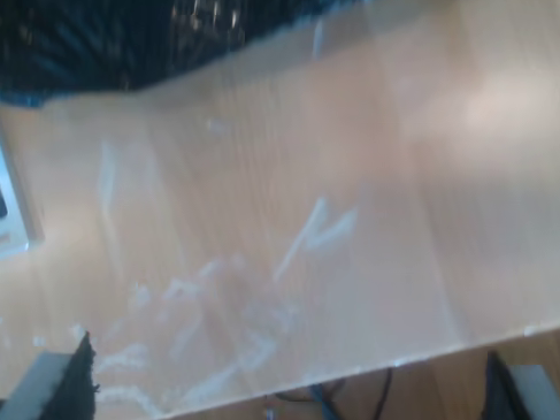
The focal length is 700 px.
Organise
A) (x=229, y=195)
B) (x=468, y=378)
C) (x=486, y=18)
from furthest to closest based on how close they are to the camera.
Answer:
1. (x=468, y=378)
2. (x=229, y=195)
3. (x=486, y=18)

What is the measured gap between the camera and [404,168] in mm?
353

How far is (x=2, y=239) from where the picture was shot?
0.40 metres

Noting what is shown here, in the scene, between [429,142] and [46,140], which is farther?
[46,140]

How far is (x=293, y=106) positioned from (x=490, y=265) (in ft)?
0.42

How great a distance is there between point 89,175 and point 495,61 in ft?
0.73

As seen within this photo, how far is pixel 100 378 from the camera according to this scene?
402 millimetres

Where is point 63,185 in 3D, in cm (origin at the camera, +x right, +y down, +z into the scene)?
(-12.1, -1.4, 39.7)

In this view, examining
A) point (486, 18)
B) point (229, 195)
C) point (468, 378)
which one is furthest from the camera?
point (468, 378)

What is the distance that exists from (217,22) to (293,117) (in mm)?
61

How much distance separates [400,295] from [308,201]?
0.07 m

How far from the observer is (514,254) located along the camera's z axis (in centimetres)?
34.5

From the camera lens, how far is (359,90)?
354 mm

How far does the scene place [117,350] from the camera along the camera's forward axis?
1.309 feet

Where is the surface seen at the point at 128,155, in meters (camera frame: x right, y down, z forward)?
(-0.083, -0.030, 0.387)

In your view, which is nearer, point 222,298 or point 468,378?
point 222,298

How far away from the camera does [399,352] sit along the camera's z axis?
36.4 cm

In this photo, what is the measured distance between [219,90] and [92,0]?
0.252ft

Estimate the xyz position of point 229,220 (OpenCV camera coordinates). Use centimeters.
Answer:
(-2.7, 0.6, 37.8)

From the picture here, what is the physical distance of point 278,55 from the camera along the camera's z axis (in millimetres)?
363

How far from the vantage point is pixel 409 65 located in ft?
1.14

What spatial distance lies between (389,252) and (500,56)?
111 mm
